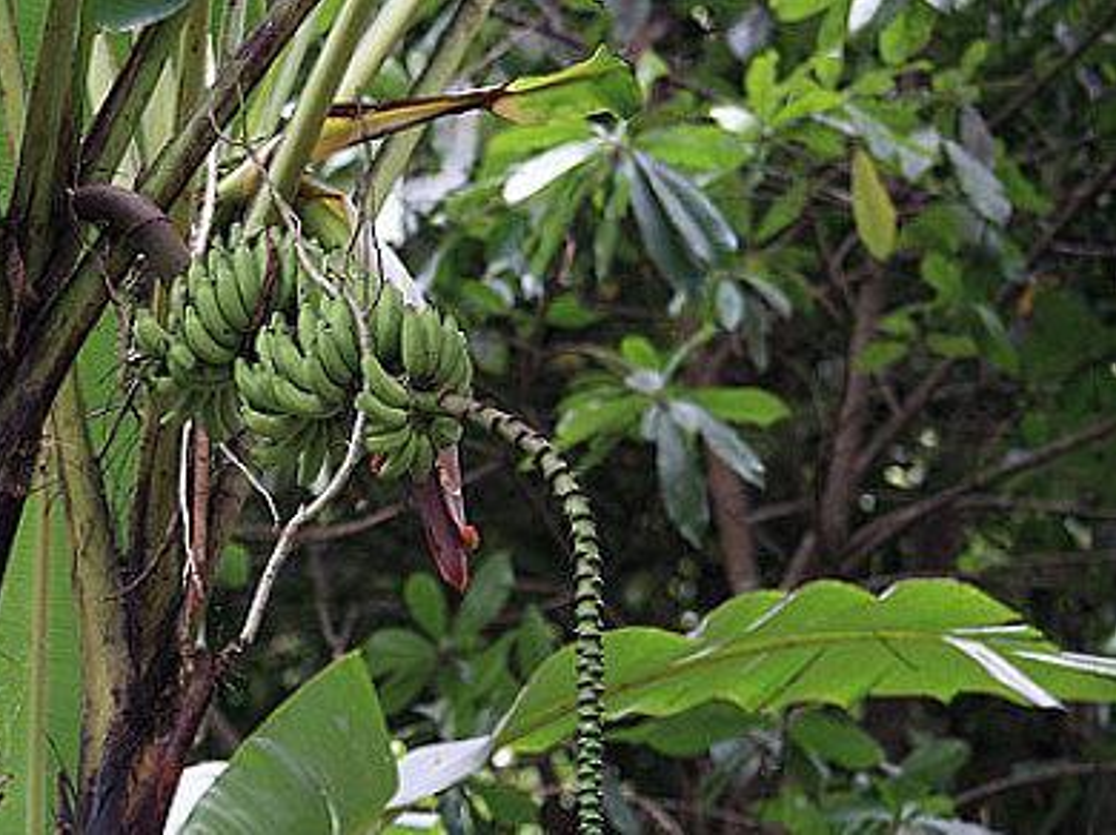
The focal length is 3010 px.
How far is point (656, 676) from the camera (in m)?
4.641
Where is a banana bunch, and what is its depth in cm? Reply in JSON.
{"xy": [213, 330], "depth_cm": 353.8}
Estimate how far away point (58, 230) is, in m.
3.898
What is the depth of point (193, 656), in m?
3.959
